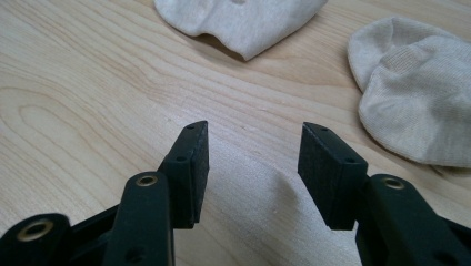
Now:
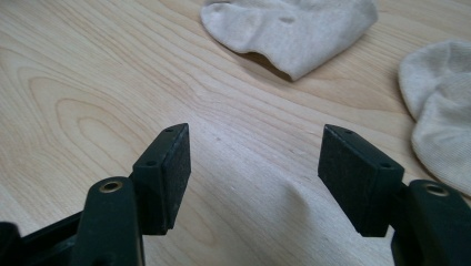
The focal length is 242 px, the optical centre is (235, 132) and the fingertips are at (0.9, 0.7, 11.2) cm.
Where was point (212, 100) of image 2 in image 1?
[164, 83]
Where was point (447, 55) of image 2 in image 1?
[391, 31]
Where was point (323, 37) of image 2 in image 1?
[274, 16]
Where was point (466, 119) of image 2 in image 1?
[406, 88]
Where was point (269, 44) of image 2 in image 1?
[219, 25]
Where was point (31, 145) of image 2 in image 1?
out of view
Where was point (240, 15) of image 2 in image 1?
out of view
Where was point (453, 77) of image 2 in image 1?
[395, 49]
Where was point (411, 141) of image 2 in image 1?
[358, 112]
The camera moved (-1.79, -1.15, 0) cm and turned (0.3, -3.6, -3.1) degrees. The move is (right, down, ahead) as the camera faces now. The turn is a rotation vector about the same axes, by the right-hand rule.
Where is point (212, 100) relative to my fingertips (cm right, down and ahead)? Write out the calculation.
Same point in image 1: (164, 83)
Lens distortion: small
Corrected for the turn = (164, 83) rotated by (-0.3, 3.6, 3.1) degrees = (183, 82)
Disparity in x = 183 - 212 = -29 px
Pixels from centre = 183 - 235 = -52 px
Depth = (focal length * move right - pixels from centre * move ahead) / disparity = (242 * (-1.79) - (-52) * 0) / (-29) = (-433.18 - 0) / (-29) = -433.18 / (-29) = 14.9 cm
Right of the camera = (x - centre x) * depth / focal length = (212 - 235) * 14.9 / 242 = -1.4 cm
Down from the camera = (y - centre y) * depth / focal length = (100 - 132) * 14.9 / 242 = -2.0 cm
From the fingertips = (right, down, depth) - fingertips = (-1.4, -2.0, 14.9) - (0.9, 0.7, 11.2) = (-2.3, -2.7, 3.7) cm
Is that point where the fingertips would close? no
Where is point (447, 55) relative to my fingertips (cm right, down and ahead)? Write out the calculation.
Same point in image 1: (391, 31)
Lens distortion: small
Corrected for the turn = (391, 31) rotated by (-0.3, 3.6, 3.1) degrees = (419, 37)
Disparity in x = 419 - 447 = -28 px
Pixels from centre = 419 - 235 = 184 px
Depth = (focal length * move right - pixels from centre * move ahead) / disparity = (242 * (-1.79) - 184 * 0) / (-28) = (-433.18 - 0) / (-28) = -433.18 / (-28) = 15.5 cm
Right of the camera = (x - centre x) * depth / focal length = (447 - 235) * 15.5 / 242 = 13.6 cm
Down from the camera = (y - centre y) * depth / focal length = (55 - 132) * 15.5 / 242 = -4.9 cm
From the fingertips = (right, down, depth) - fingertips = (13.6, -4.9, 15.5) - (0.9, 0.7, 11.2) = (12.7, -5.6, 4.3) cm
Is that point where the fingertips would close? no
